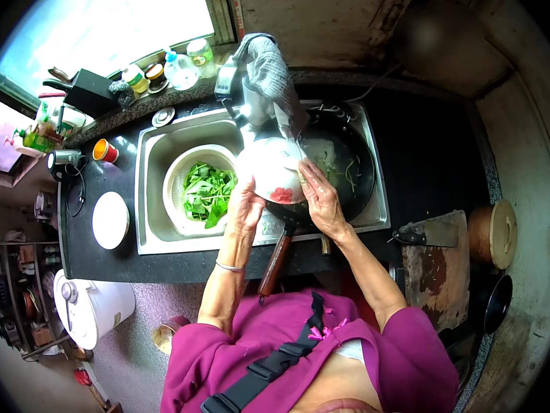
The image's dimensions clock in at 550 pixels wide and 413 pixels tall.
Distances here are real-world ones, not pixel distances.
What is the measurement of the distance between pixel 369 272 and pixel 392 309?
89 millimetres

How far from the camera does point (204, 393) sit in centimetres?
14.9

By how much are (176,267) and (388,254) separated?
2.023ft

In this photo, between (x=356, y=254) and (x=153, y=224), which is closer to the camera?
(x=356, y=254)

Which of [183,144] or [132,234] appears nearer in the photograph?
[132,234]

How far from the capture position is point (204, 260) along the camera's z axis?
0.542 metres

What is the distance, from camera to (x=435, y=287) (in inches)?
18.84

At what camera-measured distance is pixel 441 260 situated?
0.490 m

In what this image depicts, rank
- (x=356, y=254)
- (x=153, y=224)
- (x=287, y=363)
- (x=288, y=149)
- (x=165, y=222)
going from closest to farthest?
(x=287, y=363) → (x=356, y=254) → (x=288, y=149) → (x=153, y=224) → (x=165, y=222)

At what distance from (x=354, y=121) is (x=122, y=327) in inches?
84.10

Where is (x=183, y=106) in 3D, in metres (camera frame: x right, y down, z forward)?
(-0.305, -0.339, 0.602)

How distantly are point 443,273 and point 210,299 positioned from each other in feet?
2.199

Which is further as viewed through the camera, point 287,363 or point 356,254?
point 356,254

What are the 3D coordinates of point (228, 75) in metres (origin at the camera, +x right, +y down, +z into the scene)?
(-0.137, -0.383, 0.517)

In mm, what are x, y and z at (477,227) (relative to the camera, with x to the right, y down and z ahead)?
(663, 55, 442)

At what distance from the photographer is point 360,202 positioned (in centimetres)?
56.2

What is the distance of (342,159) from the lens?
62.4cm

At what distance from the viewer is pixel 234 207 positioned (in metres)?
0.361

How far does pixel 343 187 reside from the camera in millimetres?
621

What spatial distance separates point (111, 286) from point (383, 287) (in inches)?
64.93

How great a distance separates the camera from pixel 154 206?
0.623 metres

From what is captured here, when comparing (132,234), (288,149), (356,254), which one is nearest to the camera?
(356,254)

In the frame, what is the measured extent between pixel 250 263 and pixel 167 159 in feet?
1.520
